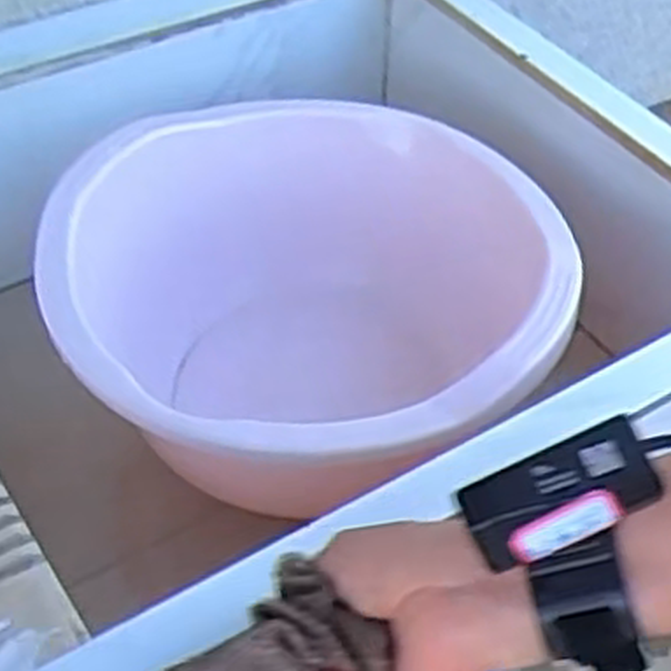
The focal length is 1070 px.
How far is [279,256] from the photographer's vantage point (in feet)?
2.909

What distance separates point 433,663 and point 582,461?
10.4 cm

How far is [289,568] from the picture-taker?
463 mm

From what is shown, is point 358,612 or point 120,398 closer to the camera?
point 358,612

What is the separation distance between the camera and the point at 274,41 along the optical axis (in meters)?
0.921

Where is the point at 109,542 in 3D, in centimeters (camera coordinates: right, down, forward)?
(-15.6, 14.3, 74.8)

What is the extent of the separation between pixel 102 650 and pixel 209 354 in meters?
0.429

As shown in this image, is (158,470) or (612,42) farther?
(612,42)

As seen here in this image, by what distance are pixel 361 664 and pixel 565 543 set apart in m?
0.107

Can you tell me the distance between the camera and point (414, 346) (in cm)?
90.6

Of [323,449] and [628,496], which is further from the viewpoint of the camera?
[323,449]

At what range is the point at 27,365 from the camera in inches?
34.70

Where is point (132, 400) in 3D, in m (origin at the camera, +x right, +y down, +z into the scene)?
(-0.118, 0.038, 0.632)

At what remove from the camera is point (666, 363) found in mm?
614

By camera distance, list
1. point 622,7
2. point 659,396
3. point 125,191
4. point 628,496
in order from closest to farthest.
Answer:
point 628,496 → point 659,396 → point 125,191 → point 622,7

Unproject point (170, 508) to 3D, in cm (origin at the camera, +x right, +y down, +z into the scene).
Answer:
(-11.5, 12.2, 75.6)

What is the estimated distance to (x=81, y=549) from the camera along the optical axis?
2.439 feet

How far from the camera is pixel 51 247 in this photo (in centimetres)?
72.0

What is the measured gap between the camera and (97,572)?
29.33 inches

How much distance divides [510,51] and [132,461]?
438mm

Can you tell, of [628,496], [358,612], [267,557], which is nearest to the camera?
[628,496]

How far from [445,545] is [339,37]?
64.3 cm

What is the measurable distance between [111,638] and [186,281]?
422 mm
